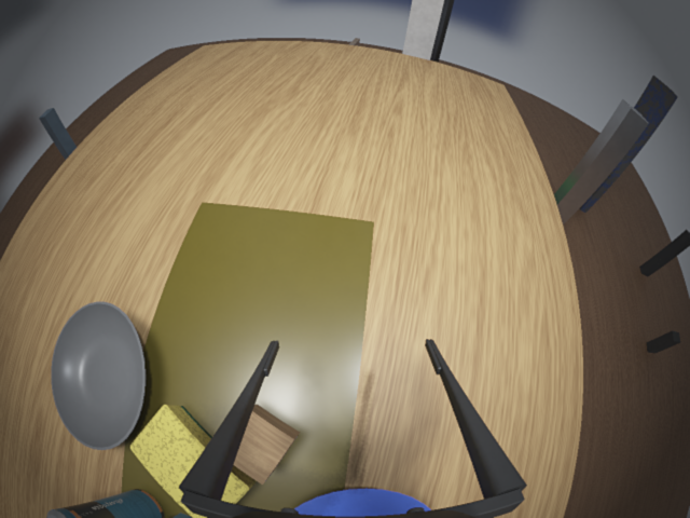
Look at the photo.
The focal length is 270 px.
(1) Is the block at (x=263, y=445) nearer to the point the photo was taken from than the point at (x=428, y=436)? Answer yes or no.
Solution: yes
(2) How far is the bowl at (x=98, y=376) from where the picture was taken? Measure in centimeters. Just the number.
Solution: 21.5
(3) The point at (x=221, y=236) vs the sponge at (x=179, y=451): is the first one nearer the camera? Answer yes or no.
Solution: no
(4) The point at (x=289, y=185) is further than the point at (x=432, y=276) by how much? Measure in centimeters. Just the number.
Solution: 5.8
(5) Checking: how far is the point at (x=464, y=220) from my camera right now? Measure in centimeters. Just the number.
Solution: 36.4
